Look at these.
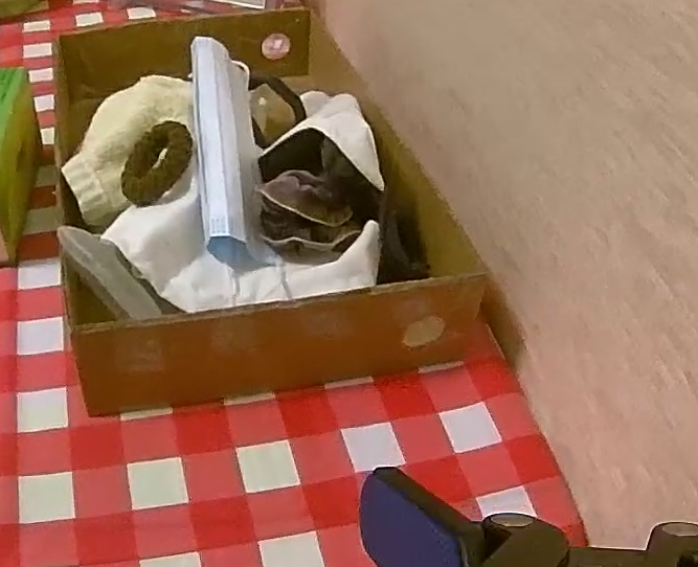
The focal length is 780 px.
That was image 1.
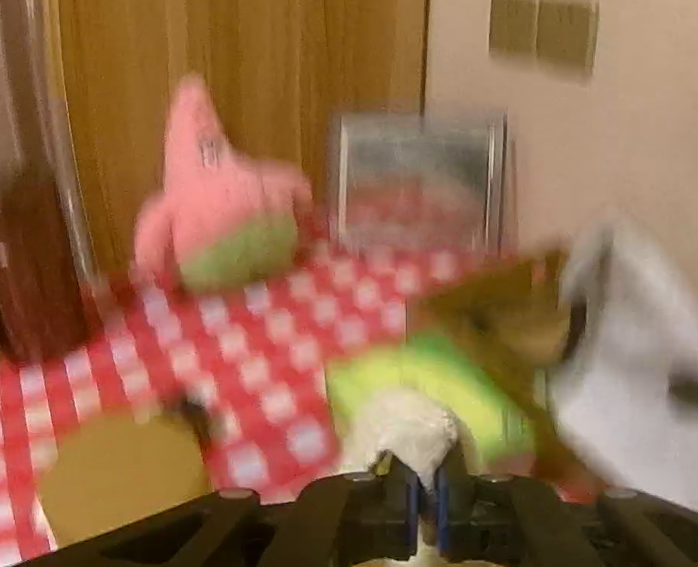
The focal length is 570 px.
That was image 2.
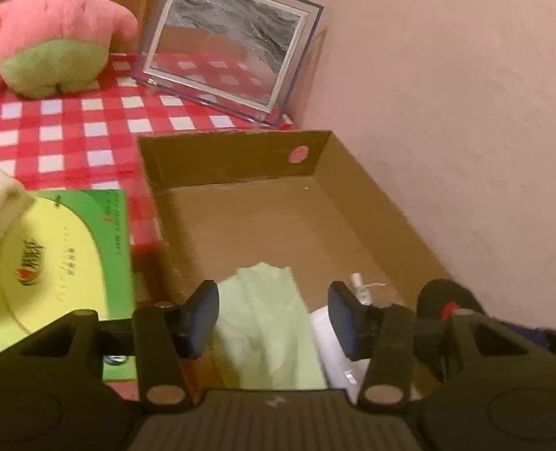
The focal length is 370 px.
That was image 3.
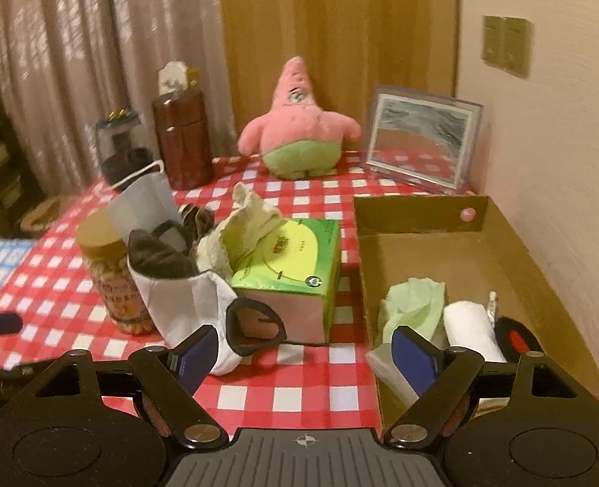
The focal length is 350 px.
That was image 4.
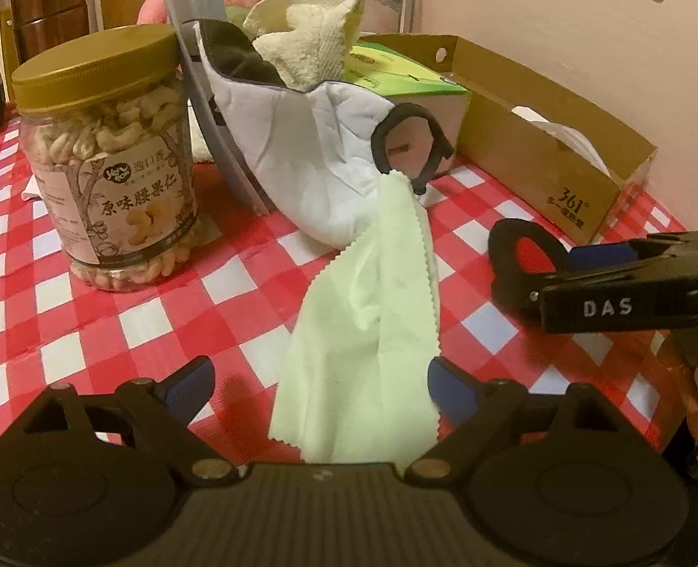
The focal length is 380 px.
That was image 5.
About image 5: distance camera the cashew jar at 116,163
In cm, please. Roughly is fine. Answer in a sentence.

The range from the camera to the cashew jar at 116,163 is 15 centimeters.

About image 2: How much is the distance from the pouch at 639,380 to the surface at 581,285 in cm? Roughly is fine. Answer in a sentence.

Going straight from the pouch at 639,380 to the surface at 581,285 covers 5 centimeters.

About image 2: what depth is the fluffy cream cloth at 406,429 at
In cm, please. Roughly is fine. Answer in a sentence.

From the lens, the fluffy cream cloth at 406,429 is about 11 centimeters away.

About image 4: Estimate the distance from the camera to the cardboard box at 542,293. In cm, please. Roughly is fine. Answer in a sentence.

Measured from the camera, the cardboard box at 542,293 is 34 centimeters away.

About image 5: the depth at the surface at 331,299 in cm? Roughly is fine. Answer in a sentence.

The camera sees the surface at 331,299 at a depth of 20 centimeters.

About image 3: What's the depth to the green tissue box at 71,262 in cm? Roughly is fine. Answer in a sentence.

Relative to the camera, the green tissue box at 71,262 sits at a depth of 18 centimeters.

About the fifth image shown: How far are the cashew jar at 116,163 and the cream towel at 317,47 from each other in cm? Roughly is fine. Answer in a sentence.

The distance from the cashew jar at 116,163 to the cream towel at 317,47 is 14 centimeters.

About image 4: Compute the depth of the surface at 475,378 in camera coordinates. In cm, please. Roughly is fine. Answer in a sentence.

The surface at 475,378 appears at a camera distance of 8 centimeters.

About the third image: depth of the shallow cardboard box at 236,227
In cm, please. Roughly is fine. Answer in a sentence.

The shallow cardboard box at 236,227 lies at roughly 35 centimeters from the camera.

